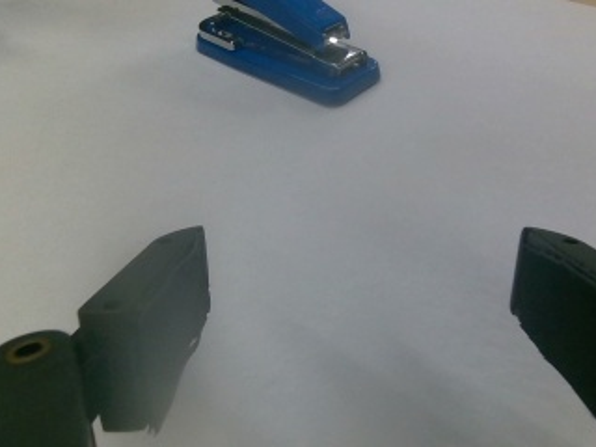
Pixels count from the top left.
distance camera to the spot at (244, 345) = 140 mm.
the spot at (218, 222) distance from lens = 179 mm.
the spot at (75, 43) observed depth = 313 mm.
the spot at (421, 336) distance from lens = 136 mm.
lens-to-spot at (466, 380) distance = 125 mm.
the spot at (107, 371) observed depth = 64 mm.
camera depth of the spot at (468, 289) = 146 mm.
